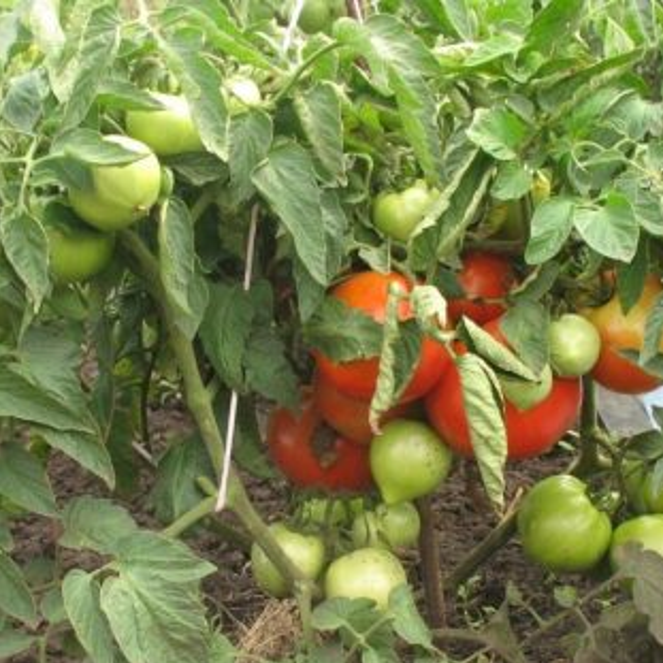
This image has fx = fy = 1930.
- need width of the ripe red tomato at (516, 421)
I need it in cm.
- 9.6 centimetres
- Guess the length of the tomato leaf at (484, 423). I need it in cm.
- 8.5 centimetres
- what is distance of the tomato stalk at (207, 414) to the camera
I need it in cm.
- 118.6 centimetres
